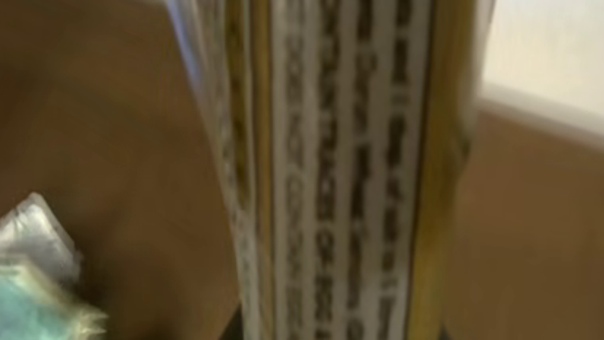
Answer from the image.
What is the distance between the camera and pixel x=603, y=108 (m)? 0.481 m, roughly.
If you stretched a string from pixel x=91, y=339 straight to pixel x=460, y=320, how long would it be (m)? The distance is about 0.330 m.
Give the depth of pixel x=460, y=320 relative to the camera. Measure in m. That's 0.434 m.
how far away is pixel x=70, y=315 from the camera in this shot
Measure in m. I'd estimate 0.392 m.
